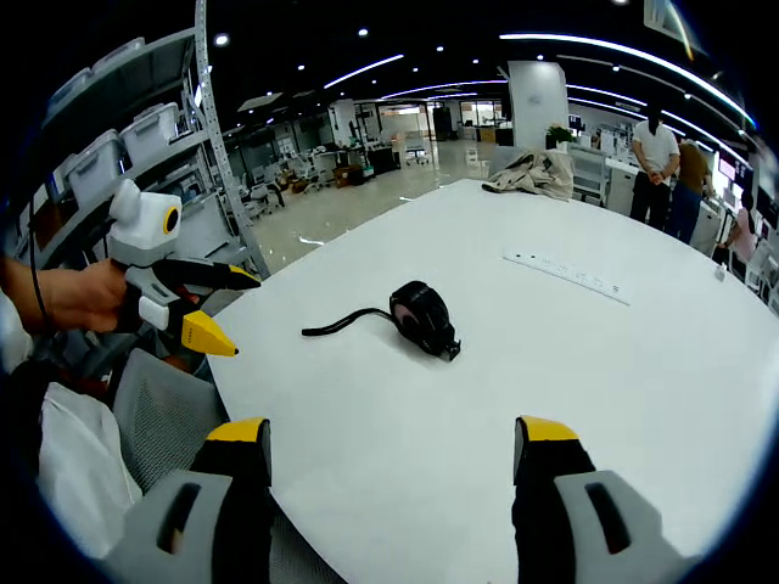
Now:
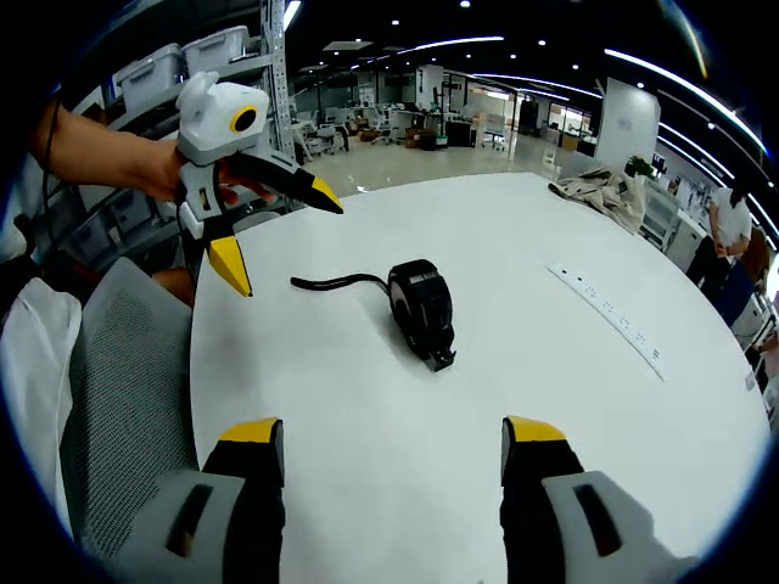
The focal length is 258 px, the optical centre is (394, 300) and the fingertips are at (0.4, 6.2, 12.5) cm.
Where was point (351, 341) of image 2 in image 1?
[375, 362]
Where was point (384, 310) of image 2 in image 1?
[391, 332]
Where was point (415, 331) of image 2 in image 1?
[426, 335]
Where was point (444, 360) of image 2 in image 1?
[454, 350]
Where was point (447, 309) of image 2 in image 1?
[443, 312]
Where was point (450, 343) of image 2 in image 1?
[453, 336]
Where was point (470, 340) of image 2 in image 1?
[466, 330]
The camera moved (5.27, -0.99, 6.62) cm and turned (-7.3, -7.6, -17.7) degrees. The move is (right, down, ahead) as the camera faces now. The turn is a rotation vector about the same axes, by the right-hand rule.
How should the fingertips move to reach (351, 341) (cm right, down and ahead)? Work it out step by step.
In image 1: (375, 362)
Lens distortion: small
Without the rotation = (375, 362) rotated by (7.3, 7.6, 17.7) degrees = (396, 325)
Disparity in x = 396 - 351 = 45 px
Pixels from centre = 396 - 394 = 2 px
Depth = (focal length · move right - pixels from centre · move ahead) / disparity = (258 · 5.27 - 2 · 6.62) / 45 = (1359.66 - 13.24) / 45 = 1346.42 / 45 = 29.9 cm
Right of the camera = (x - centre x) · depth / focal length = (351 - 394) · 29.9 / 258 = -5.0 cm
Down from the camera = (y - centre y) · depth / focal length = (341 - 300) · 29.9 / 258 = 4.8 cm
From the fingertips = (right, down, depth) - fingertips = (-5.0, 4.8, 29.9) - (0.4, 6.2, 12.5) = (-5.4, -1.4, 17.4) cm
Would closing now pinch that exact spot? no
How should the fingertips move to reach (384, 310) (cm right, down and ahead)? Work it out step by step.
In image 1: (391, 332)
Lens distortion: small
Without the rotation = (391, 332) rotated by (7.3, 7.6, 17.7) degrees = (420, 302)
Disparity in x = 420 - 384 = 36 px
Pixels from centre = 420 - 394 = 26 px
Depth = (focal length · move right - pixels from centre · move ahead) / disparity = (258 · 5.27 - 26 · 6.62) / 36 = (1359.66 - 172.12) / 36 = 1187.54 / 36 = 33.0 cm
Right of the camera = (x - centre x) · depth / focal length = (384 - 394) · 33.0 / 258 = -1.3 cm
Down from the camera = (y - centre y) · depth / focal length = (310 - 300) · 33.0 / 258 = 1.3 cm
From the fingertips = (right, down, depth) - fingertips = (-1.3, 1.3, 33.0) - (0.4, 6.2, 12.5) = (-1.7, -4.9, 20.5) cm
Would closing now pinch that exact spot? no
